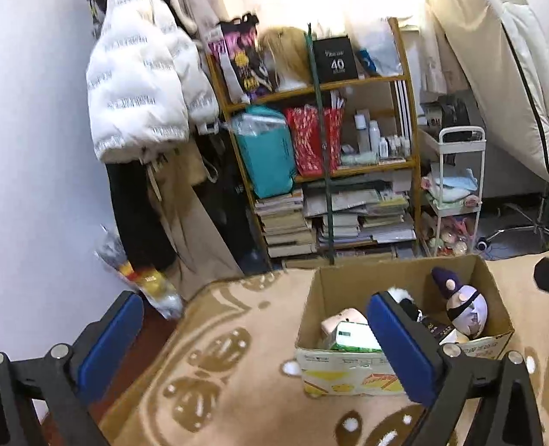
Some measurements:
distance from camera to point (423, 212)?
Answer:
The depth is 110.8 cm.
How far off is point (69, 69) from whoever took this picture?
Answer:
75.6 cm, roughly.
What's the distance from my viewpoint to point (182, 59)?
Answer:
Its depth is about 69.1 cm.
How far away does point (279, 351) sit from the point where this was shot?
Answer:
Maybe 36.9 cm.
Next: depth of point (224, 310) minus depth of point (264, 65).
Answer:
Estimated -38.4 cm.
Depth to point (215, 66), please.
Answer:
Close to 80.7 cm.
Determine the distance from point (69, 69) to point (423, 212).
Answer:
approx 173.7 cm
